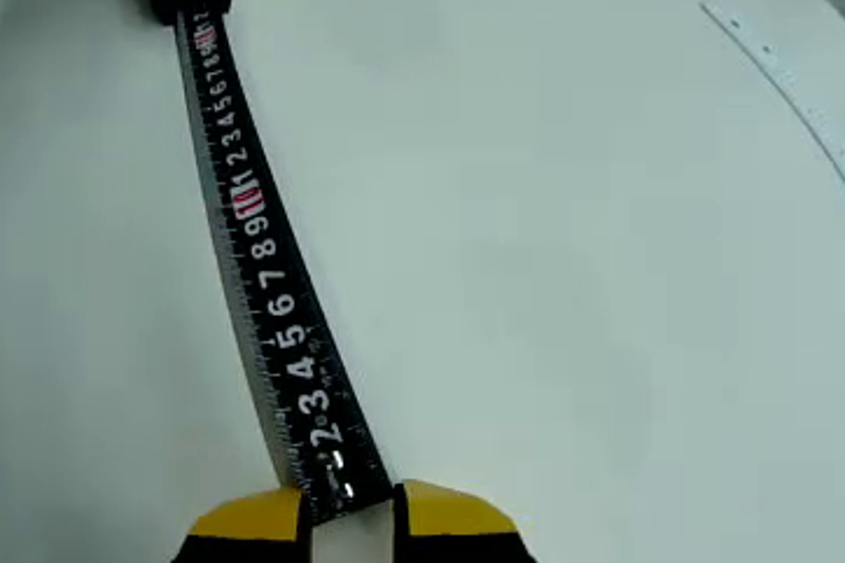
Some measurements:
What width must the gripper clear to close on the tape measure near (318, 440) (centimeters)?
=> 2.7 centimeters
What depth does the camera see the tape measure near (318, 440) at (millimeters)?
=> 126 millimeters
